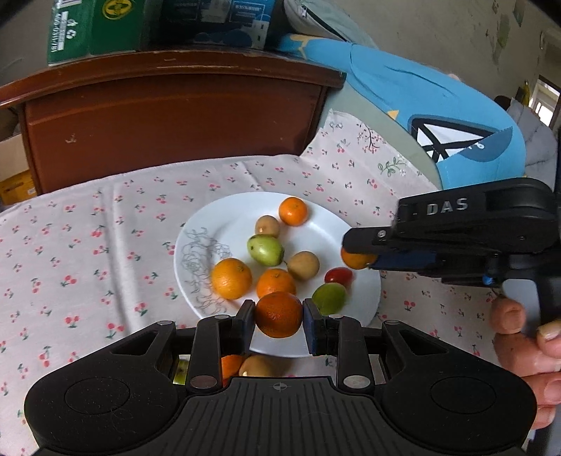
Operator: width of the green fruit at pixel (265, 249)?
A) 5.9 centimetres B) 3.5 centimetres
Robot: B) 3.5 centimetres
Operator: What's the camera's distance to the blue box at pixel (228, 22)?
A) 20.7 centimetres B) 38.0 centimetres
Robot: B) 38.0 centimetres
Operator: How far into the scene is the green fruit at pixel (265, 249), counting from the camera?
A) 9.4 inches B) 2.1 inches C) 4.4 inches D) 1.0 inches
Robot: A) 9.4 inches
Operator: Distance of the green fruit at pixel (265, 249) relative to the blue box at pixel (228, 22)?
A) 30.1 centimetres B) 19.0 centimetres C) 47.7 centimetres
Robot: C) 47.7 centimetres
